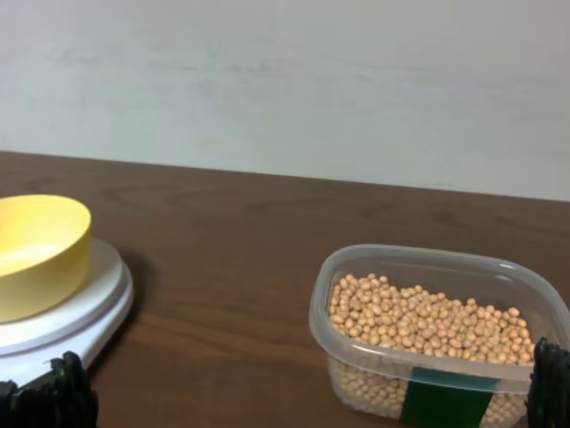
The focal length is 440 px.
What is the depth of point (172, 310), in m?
0.37
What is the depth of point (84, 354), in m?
0.30
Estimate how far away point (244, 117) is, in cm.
59.2
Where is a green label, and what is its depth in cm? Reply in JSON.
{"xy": [443, 408], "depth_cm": 25.8}
